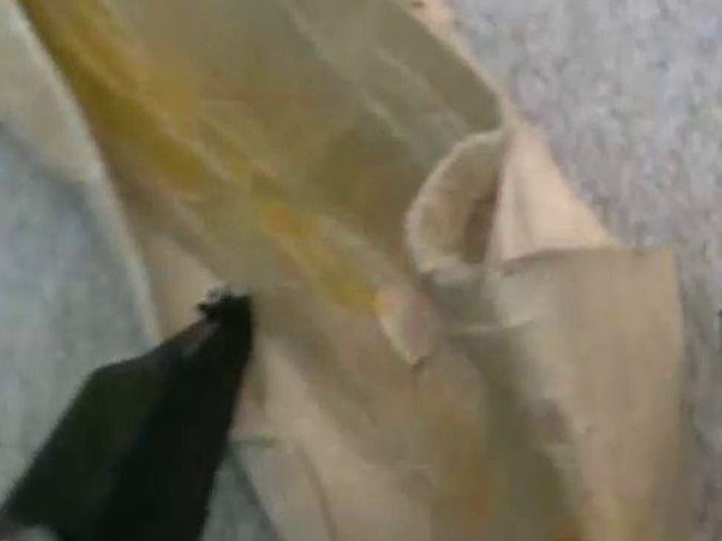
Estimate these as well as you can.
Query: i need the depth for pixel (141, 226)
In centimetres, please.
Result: 14 centimetres
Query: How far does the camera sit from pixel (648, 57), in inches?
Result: 6 inches
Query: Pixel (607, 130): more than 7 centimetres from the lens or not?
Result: yes
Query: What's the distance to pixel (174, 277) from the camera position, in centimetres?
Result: 14 centimetres
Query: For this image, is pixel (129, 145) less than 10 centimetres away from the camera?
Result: no
